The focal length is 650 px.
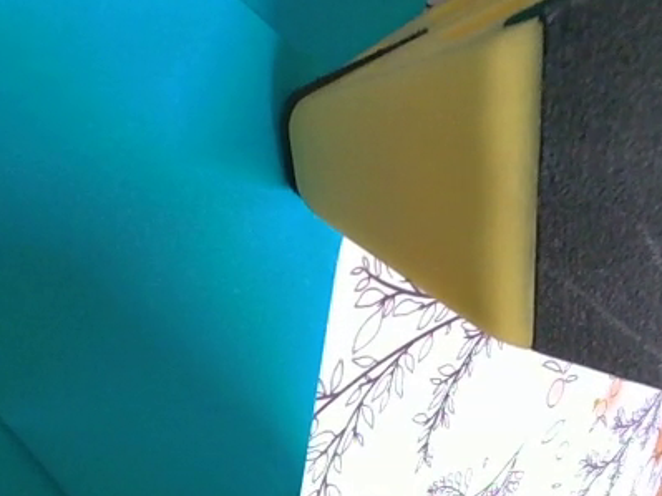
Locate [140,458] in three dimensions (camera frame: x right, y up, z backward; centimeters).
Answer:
(-2.6, -2.9, -8.6)

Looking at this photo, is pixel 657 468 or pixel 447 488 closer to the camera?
pixel 447 488

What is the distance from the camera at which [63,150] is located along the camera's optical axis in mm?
73

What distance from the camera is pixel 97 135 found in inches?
2.94

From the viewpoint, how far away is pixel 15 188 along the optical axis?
70 mm

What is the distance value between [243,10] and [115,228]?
3.2cm

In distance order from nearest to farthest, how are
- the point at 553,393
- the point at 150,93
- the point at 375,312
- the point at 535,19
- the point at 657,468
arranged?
the point at 535,19 → the point at 150,93 → the point at 375,312 → the point at 553,393 → the point at 657,468

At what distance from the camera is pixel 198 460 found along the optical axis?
93 mm

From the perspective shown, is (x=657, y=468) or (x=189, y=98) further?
(x=657, y=468)

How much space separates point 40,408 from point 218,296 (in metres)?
0.027

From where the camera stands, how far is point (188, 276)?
0.086m

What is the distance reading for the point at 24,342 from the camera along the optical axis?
0.239 feet

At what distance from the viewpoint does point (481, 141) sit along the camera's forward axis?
0.210ft

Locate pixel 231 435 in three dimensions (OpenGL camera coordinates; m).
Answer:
(-0.015, -0.028, -0.096)

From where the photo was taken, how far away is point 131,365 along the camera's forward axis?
8.3cm

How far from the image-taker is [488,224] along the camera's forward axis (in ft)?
0.220

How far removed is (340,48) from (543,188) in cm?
4.5

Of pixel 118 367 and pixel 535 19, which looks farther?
pixel 118 367

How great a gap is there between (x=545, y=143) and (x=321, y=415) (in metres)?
0.065

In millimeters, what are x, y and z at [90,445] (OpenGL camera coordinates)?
(-31, -25, -81)

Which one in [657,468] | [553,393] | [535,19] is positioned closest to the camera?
[535,19]

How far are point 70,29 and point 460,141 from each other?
0.043 m
